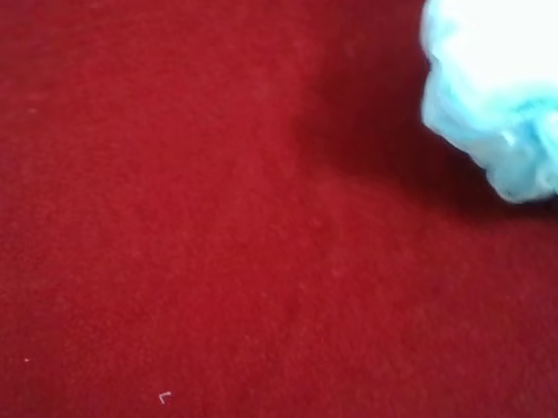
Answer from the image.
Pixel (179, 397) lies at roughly 36.5 cm from the camera.
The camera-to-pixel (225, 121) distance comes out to 42.8 cm.
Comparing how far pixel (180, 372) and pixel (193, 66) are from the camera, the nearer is pixel (180, 372).
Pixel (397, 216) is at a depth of 41.1 cm.
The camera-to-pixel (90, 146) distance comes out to 41.6 cm.
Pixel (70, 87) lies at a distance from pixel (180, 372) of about 16.6 cm.
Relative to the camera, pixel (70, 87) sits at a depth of 43.0 cm.
